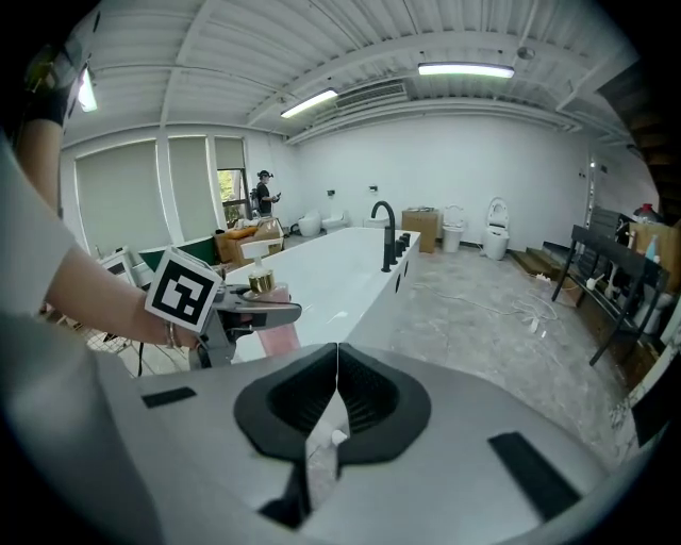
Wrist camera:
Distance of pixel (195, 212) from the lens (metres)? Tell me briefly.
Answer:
It's 2.37 meters away.
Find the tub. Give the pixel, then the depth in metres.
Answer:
(341, 267), 1.49 meters
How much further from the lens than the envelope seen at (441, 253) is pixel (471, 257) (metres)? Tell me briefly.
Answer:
The camera can't see the envelope from here.
